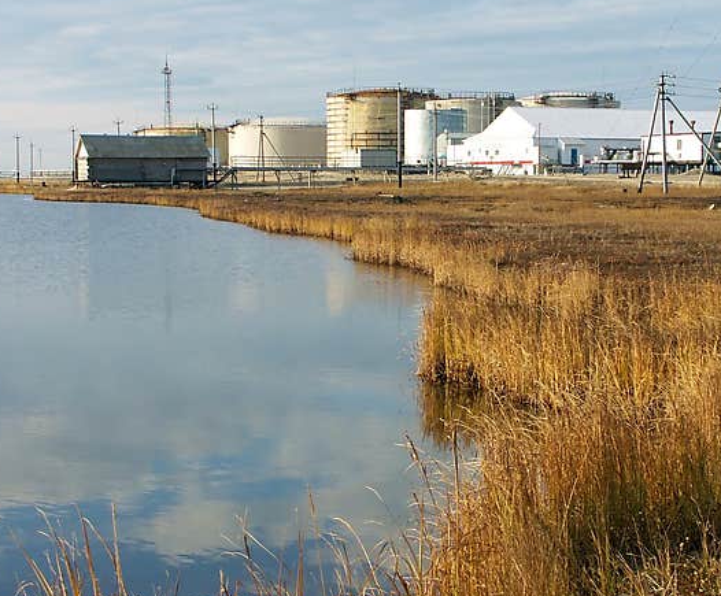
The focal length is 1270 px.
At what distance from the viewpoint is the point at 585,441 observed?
7.41 m

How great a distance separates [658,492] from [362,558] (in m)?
2.21

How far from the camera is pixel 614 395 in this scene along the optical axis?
9453mm

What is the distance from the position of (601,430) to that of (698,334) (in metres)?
5.43

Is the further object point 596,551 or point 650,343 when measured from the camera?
point 650,343

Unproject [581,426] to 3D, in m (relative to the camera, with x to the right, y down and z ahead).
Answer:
(1.35, 0.79, 7.66)

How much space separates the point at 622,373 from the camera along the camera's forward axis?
1161 cm

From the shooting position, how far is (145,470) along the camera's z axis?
1189 cm

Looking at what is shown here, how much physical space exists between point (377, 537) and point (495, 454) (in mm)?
2053

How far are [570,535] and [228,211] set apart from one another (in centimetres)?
4872

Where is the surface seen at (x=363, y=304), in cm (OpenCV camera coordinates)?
(7, 13, 2341)

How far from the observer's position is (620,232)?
30.7 m

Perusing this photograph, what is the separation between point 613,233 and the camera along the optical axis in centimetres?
3022

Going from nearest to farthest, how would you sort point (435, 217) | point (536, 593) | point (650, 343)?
point (536, 593) < point (650, 343) < point (435, 217)

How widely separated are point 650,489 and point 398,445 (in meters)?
5.38

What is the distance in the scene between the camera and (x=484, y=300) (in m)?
17.3

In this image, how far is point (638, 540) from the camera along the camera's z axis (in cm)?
668

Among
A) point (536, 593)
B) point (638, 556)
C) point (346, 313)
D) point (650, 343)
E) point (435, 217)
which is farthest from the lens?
point (435, 217)

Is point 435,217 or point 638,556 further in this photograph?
point 435,217

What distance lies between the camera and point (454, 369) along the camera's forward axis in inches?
591

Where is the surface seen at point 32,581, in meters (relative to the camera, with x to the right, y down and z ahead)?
(-2.13, 1.85, 8.36)

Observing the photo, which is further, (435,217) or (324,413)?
(435,217)

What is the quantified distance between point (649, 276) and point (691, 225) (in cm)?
1354
